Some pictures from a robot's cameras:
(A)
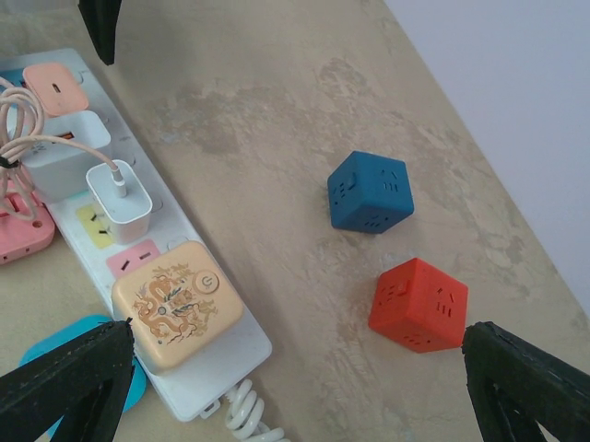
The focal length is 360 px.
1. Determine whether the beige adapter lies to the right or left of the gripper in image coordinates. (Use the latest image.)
left
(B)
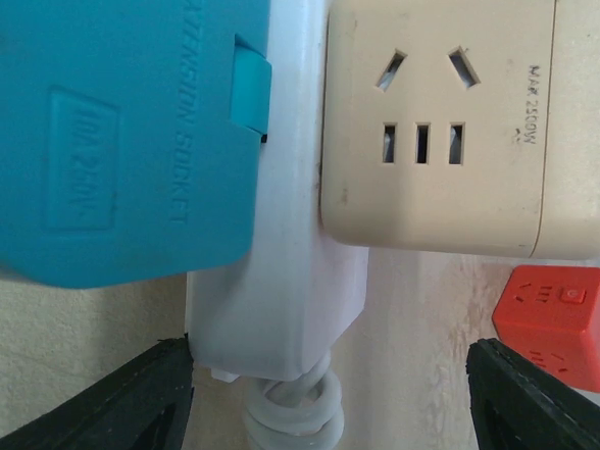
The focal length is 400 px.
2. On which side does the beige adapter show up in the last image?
right
